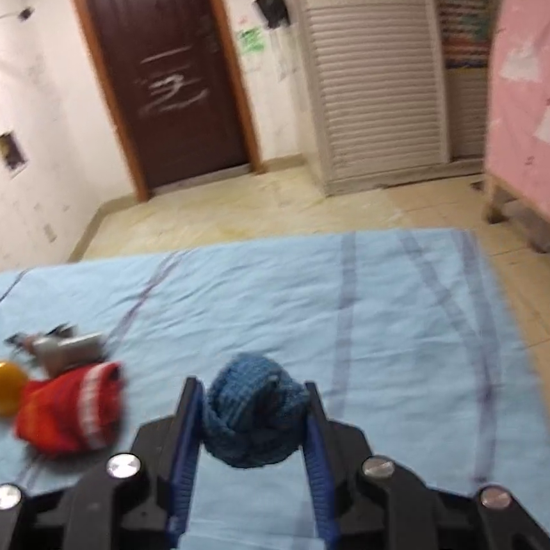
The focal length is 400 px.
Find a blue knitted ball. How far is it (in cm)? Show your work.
Pixel: (253, 419)
Opposite edges: (202, 407), (307, 416)
Size in pixels = √((307 - 202)² + (416 - 407)²) = 105 px
True size ≈ 2.9 cm
Distance = focal length · true size / size in pixels = 400 · 2.9 / 105 = 11.0 cm
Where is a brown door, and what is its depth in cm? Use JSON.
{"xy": [166, 51], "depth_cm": 210.8}
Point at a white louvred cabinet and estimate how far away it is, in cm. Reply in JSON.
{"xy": [364, 45], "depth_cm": 156.9}
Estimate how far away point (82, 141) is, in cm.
231.3
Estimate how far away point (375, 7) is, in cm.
144.5
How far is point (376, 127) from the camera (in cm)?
183.6
